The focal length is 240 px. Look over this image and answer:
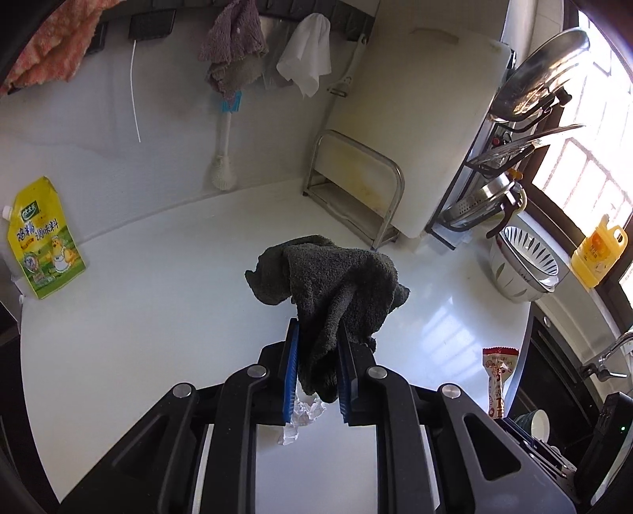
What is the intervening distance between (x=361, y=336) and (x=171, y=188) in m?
0.382

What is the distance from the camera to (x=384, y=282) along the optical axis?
11.5 centimetres

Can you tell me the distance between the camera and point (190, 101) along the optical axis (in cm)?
26.1

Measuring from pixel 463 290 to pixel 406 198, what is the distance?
234 mm

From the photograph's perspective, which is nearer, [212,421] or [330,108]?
[212,421]

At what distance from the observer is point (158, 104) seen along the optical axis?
0.231m

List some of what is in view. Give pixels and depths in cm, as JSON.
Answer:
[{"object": "dark grey cloth", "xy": [336, 285], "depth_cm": 11.5}]

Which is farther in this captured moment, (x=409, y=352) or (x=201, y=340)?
(x=409, y=352)

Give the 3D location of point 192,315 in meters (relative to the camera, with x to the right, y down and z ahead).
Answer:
(-0.163, 0.066, 0.282)

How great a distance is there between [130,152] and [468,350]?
615 millimetres

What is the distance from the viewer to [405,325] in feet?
1.129

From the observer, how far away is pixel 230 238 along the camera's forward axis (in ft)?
1.294

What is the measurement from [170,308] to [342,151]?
39.4 cm

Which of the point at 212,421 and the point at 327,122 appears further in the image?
the point at 327,122

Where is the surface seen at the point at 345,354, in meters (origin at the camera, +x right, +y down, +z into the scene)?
(0.011, 0.034, 0.088)

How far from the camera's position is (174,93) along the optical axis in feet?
0.769

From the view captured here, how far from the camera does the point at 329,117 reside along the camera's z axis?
43.1 cm

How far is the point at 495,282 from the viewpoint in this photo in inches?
18.72
